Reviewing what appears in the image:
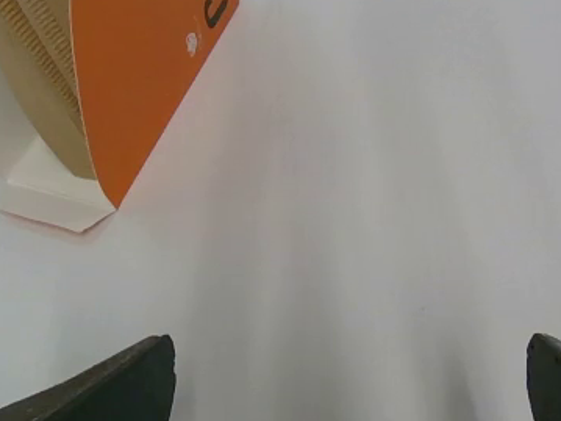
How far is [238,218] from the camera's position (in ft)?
0.82

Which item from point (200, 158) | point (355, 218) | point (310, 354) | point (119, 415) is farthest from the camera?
point (200, 158)

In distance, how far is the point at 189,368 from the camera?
0.22 m

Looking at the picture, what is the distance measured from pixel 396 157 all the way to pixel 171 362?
5.59 inches

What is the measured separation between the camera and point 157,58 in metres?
0.26

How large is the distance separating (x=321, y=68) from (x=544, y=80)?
101mm

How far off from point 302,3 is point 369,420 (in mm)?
210

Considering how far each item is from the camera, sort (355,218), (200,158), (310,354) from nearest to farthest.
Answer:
1. (310,354)
2. (355,218)
3. (200,158)

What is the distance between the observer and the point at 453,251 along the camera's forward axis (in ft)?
0.75

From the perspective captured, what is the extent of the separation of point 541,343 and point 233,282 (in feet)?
0.42

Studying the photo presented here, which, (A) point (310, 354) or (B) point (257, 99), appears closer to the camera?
(A) point (310, 354)

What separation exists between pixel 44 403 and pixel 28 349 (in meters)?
0.14

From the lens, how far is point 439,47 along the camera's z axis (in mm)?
287

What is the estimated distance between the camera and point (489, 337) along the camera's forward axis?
0.676 feet

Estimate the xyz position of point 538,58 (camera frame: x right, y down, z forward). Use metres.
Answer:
(0.118, -0.069, 0.276)

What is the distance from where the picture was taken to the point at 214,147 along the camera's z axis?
0.894 feet

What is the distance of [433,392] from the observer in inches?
7.81

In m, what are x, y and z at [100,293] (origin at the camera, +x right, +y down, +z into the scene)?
(-0.068, 0.032, 0.240)

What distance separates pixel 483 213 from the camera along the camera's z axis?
23.4 cm

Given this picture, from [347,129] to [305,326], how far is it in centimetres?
9.3

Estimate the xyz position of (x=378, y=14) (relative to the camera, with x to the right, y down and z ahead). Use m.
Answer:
(0.048, -0.094, 0.305)

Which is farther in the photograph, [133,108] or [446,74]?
[446,74]

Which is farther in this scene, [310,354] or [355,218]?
[355,218]
